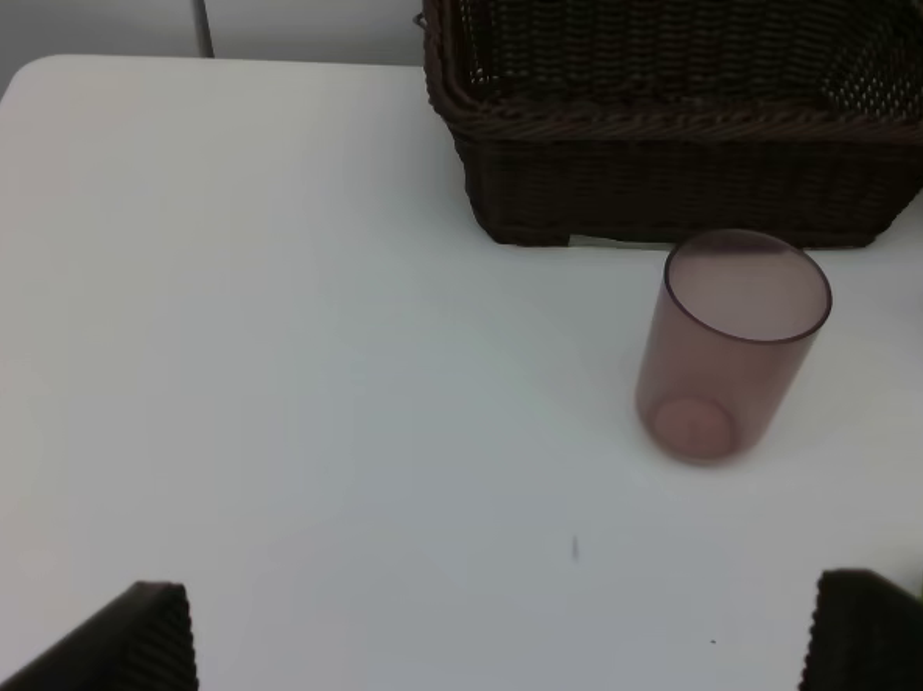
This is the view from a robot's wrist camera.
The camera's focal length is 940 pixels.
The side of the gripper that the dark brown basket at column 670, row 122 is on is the right.
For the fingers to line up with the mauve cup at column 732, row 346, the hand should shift 10.0 cm to the right.
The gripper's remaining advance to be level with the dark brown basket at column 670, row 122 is 36.6 cm.
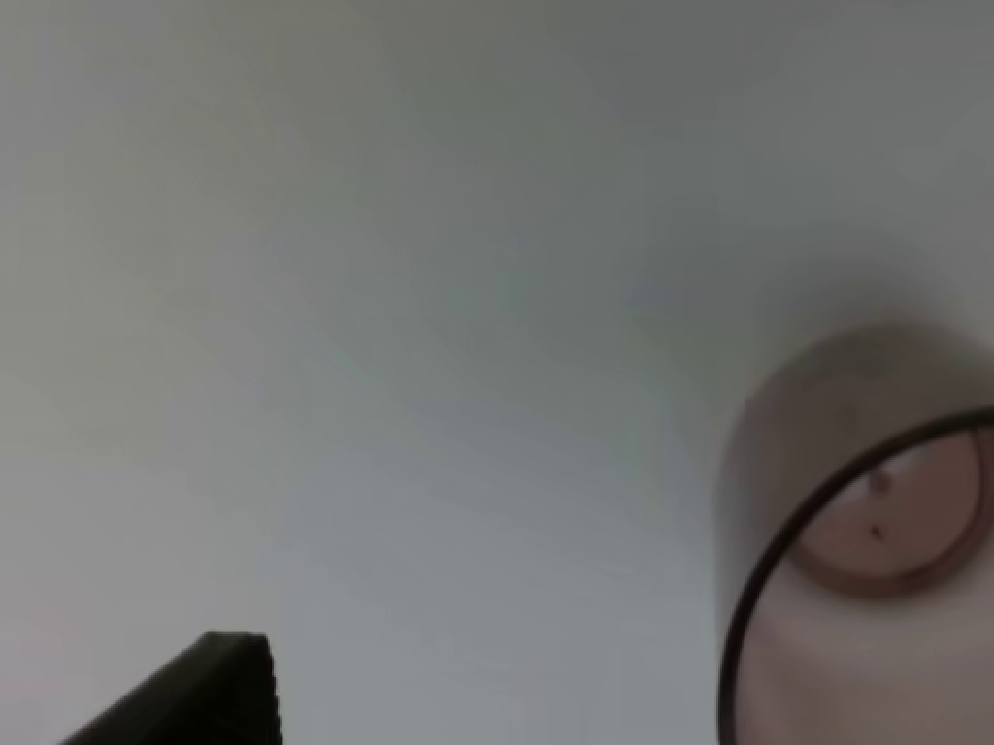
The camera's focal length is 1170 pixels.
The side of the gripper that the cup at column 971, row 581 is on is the right.
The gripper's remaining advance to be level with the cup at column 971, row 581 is 8.9 cm.
